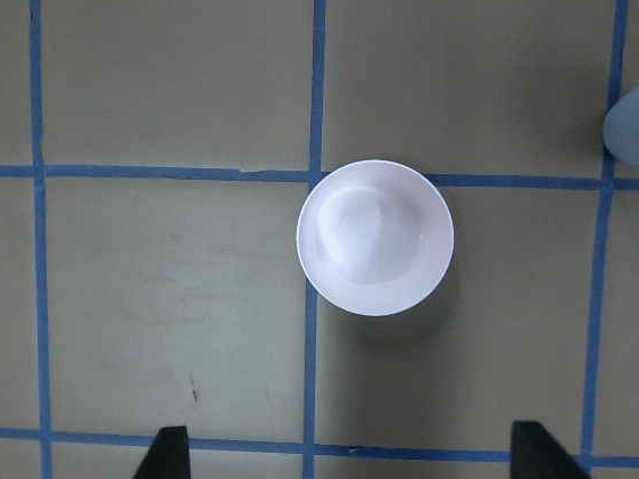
The estimated distance from the pink bowl seen at (374, 236) to the point at (451, 250) is 6.5 centimeters.
Looking through the camera, the pink bowl seen at (374, 236) is about 44.7 centimeters away.
The point at (598, 257) lies at roughly 44.5 centimeters from the camera.
The point at (316, 209) lies at roughly 43.2 centimeters from the camera.
Between the point at (23, 247) and the point at (525, 429), the lens is nearest to the point at (525, 429).
The estimated depth of the point at (445, 67) from the camera is 43.6 centimeters.
Along the camera's viewing axis, the point at (451, 250) is 42.4 centimeters out.
From the lens, the point at (281, 211) is about 45.2 centimeters away.
